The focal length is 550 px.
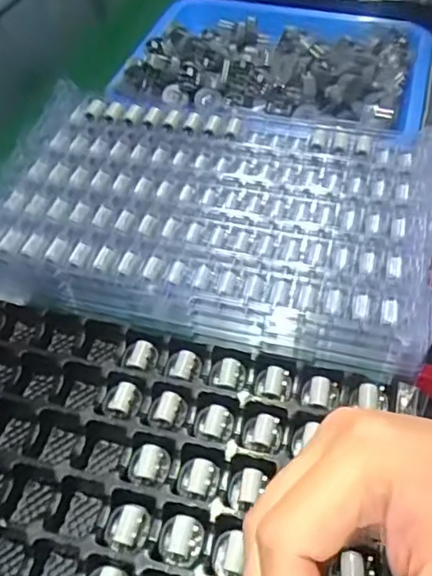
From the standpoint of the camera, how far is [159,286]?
40.6cm

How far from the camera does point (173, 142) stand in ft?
1.661

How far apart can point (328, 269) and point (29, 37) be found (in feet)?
6.229

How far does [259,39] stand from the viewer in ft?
2.036

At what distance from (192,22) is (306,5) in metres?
0.151

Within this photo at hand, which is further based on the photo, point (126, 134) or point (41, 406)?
point (126, 134)

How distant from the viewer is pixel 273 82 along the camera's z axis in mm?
556

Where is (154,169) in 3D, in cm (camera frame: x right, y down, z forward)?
(-5.2, -10.2, 47.5)

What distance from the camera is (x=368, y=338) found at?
0.368 metres

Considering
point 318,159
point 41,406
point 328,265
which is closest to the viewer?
point 41,406

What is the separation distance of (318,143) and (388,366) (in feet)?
0.724

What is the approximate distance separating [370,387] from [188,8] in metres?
0.563

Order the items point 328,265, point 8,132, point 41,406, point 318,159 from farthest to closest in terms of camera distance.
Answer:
point 8,132 > point 318,159 > point 328,265 > point 41,406

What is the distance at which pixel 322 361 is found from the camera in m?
0.386

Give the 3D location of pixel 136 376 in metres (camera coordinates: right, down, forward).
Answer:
(-0.055, 0.062, 0.385)

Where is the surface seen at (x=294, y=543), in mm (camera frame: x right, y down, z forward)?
(25, 80, 172)

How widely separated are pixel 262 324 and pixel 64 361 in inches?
5.64

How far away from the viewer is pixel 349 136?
1.631ft

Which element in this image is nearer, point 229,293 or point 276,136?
point 229,293

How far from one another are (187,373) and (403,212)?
0.708ft

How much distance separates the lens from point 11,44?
1.933 meters

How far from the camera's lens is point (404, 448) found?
185 millimetres

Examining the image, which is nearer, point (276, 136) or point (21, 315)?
point (21, 315)
